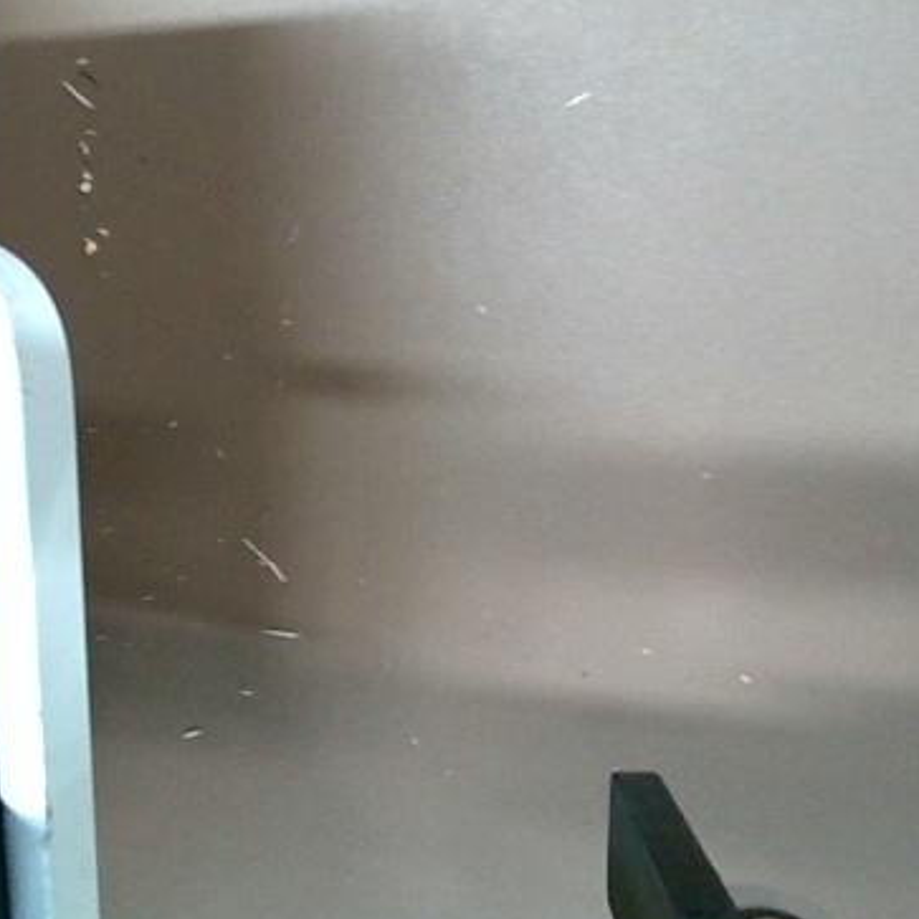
Q1. Needed: the hand-frame displacement taking the fingertips to the handle bar near (41,570). (in millimetres)
A1. 34 mm left, 48 mm up, 35 mm back

